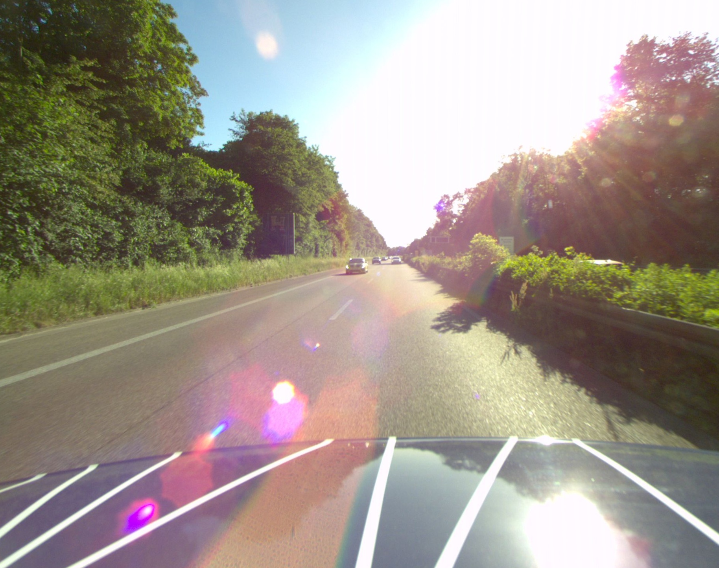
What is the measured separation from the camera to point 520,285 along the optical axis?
319 inches

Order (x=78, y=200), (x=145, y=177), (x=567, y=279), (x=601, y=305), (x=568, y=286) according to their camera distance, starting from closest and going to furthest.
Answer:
1. (x=601, y=305)
2. (x=568, y=286)
3. (x=567, y=279)
4. (x=78, y=200)
5. (x=145, y=177)

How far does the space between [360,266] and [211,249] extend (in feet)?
41.1

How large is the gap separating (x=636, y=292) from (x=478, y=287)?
20.8ft

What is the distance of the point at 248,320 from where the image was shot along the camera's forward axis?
10.4 meters

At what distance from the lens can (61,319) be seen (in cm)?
977

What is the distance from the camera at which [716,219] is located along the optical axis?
21781 millimetres

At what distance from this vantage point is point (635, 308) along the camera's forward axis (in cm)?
471

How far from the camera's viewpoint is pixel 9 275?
11933 millimetres

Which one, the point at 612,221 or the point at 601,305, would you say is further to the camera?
the point at 612,221

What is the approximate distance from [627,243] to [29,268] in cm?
3663

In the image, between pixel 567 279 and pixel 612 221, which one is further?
pixel 612 221

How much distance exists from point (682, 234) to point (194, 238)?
3255 cm

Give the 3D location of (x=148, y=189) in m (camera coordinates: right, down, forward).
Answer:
(-10.08, -4.64, 18.17)

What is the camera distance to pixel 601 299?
5.17 m

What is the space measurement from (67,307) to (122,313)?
156 centimetres

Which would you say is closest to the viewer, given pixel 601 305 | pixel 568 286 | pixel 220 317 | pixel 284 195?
pixel 601 305

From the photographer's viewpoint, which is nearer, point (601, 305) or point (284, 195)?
point (601, 305)

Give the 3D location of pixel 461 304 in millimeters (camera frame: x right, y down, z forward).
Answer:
(3388, 655, 11506)

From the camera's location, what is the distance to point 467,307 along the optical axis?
1076 cm

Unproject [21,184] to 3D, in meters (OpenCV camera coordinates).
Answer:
(-10.70, -3.23, 12.35)

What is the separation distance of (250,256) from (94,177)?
15666 mm

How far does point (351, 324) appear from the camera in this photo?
352 inches
